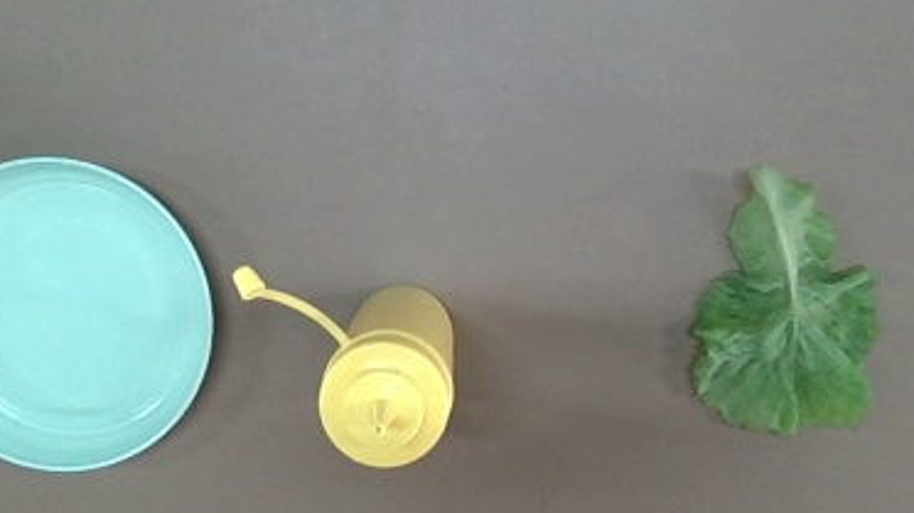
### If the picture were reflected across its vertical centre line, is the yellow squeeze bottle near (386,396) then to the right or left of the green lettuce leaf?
right

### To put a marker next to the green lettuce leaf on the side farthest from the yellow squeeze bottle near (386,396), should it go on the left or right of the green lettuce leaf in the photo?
right

